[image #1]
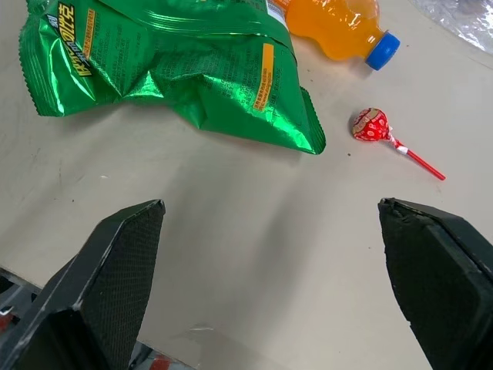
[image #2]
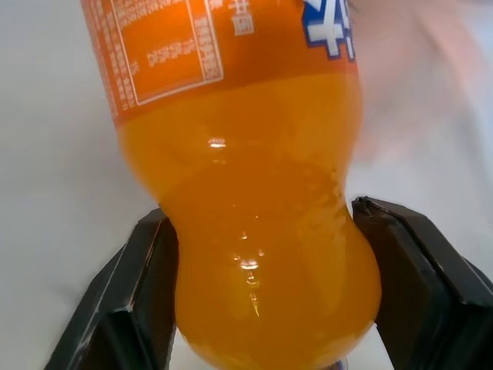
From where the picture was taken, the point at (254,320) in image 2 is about 67 mm away.
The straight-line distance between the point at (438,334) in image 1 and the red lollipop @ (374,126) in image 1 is 179 mm.
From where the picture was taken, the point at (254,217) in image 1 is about 193 mm away.
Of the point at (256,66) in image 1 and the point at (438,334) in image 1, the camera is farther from the point at (256,66) in image 1.
